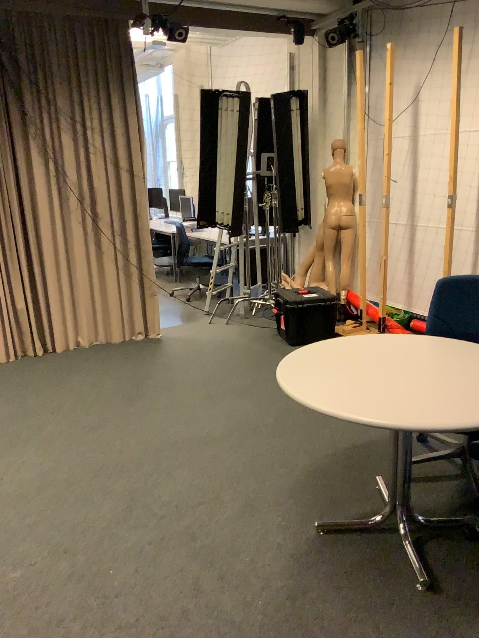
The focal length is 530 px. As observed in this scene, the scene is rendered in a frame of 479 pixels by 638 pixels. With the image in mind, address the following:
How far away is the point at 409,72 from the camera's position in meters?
4.45

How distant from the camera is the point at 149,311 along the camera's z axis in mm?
4949

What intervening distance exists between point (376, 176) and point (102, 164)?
2.39m

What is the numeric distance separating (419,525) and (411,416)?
2.62 ft

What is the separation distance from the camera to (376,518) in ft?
7.46

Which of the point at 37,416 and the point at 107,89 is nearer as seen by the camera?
the point at 37,416

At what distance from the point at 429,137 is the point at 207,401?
107 inches

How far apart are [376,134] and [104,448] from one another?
3.42m

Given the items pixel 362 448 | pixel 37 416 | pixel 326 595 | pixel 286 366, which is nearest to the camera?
pixel 326 595

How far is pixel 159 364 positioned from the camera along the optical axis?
4320 millimetres

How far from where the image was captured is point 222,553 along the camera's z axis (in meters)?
2.16

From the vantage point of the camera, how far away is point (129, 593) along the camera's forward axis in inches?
77.5

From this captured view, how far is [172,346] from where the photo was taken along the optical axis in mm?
4746

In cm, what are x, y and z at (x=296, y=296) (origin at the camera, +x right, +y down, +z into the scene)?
(52, -14, 470)

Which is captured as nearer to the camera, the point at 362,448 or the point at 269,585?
the point at 269,585

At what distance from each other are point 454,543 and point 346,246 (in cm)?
313

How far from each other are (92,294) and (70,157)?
47.0 inches

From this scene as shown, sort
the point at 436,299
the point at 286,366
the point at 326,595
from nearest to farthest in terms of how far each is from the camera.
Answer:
the point at 326,595 < the point at 286,366 < the point at 436,299

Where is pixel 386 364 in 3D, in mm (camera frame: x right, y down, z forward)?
(601, 210, 2148)

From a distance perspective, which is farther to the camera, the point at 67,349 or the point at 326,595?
the point at 67,349

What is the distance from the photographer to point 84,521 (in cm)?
239

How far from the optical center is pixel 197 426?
326 cm

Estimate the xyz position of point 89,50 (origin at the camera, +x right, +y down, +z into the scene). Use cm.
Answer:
(-122, -216, 436)
